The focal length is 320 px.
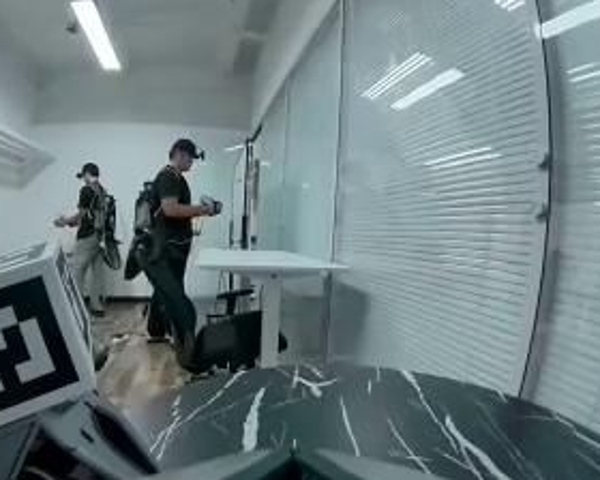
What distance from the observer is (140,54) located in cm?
387.3

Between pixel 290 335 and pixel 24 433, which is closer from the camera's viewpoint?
pixel 24 433

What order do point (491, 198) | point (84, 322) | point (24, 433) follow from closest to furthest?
1. point (24, 433)
2. point (84, 322)
3. point (491, 198)

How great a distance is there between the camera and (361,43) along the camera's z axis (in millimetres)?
1434

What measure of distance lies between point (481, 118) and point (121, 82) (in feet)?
15.765

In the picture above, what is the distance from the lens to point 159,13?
3.153 m

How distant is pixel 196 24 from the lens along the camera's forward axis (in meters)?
3.438

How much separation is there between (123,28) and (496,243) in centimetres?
440.6

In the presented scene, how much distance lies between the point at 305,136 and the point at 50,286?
7.137ft

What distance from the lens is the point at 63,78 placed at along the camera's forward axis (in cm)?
379.2

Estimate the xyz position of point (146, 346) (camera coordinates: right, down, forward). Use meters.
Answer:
(-1.344, 0.897, 2.544)

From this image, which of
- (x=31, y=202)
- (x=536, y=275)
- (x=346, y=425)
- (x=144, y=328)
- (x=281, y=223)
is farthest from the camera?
(x=31, y=202)

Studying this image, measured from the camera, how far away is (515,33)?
652mm

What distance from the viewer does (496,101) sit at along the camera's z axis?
72.7 cm

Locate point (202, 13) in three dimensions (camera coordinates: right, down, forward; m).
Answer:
(-1.059, -2.566, 3.265)

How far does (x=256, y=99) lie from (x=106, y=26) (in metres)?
1.960

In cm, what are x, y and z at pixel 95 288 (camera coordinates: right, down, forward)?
(-254.5, 53.5, 357.6)

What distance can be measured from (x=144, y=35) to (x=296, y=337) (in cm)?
394.5

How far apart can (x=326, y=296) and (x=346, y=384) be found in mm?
1109

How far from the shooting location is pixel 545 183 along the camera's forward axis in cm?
58.1

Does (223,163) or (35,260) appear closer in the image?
(35,260)

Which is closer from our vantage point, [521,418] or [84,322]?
[84,322]

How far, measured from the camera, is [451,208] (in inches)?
34.55
